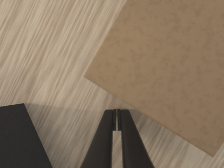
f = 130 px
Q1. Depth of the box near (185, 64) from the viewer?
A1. Approx. 5 centimetres

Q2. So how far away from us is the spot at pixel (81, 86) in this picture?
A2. Approx. 11 centimetres

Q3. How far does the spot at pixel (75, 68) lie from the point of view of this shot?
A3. Approx. 12 centimetres

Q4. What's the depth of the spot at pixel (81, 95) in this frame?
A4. Approx. 11 centimetres

